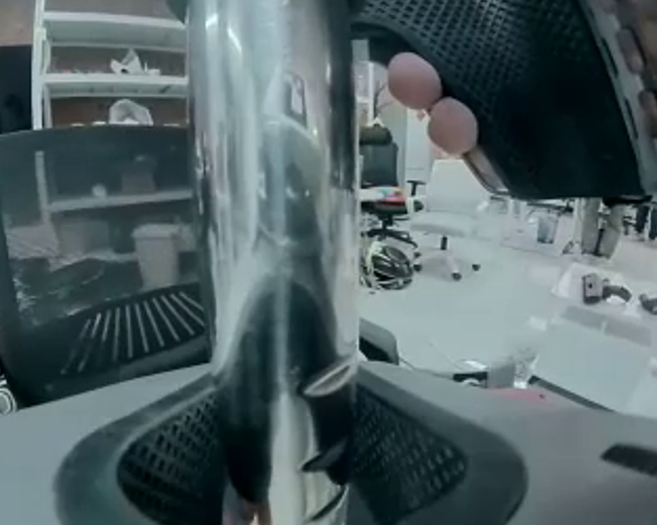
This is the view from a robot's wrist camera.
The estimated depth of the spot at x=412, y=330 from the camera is 1890 mm.
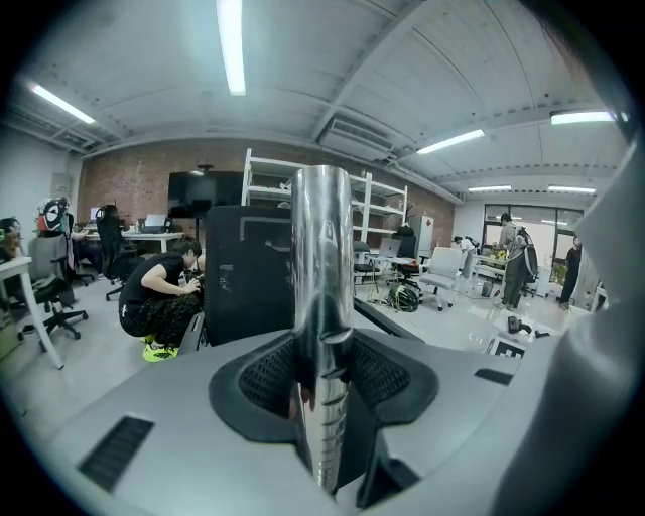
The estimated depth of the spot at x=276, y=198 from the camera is 2730 mm.
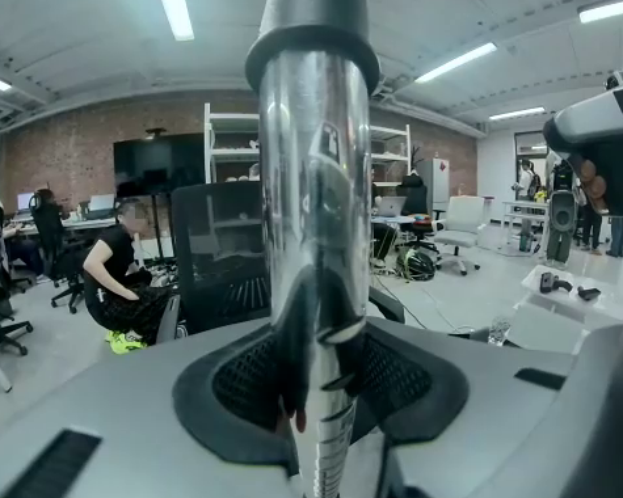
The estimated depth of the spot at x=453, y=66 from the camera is 1621 mm.
